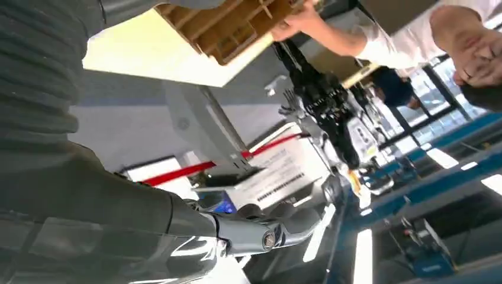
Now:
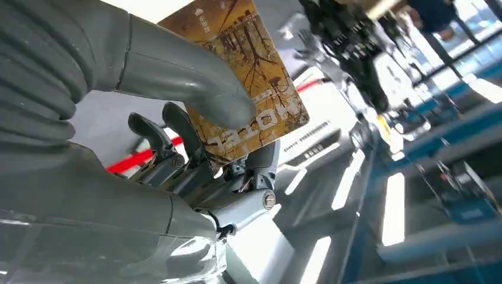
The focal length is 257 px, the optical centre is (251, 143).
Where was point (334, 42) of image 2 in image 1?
[314, 104]
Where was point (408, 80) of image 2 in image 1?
[375, 142]
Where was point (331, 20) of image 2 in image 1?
[312, 85]
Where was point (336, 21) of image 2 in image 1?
[316, 87]
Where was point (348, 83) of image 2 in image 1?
[325, 139]
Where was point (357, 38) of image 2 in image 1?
[333, 102]
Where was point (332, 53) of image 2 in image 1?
[312, 112]
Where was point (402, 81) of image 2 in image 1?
[370, 143]
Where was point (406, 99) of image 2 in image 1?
[374, 158]
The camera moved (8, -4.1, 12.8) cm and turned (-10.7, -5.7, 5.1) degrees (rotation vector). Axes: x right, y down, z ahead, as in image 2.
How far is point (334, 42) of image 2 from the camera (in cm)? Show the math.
In image 1: (314, 104)
Lens distortion: small
With the camera's turn undone = (314, 104) rotated by (10.7, 5.7, -5.1) degrees = (340, 44)
Disparity in x = 340 - 334 = 6 px, too small to triangulate
Estimated depth ~ 189.6 cm
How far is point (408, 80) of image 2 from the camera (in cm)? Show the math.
In image 1: (375, 142)
Lens distortion: small
With the camera's turn undone = (375, 142) rotated by (10.7, 5.7, -5.1) degrees = (409, 79)
Disparity in x = 409 - 408 = 1 px, too small to triangulate
Estimated depth ~ 184.0 cm
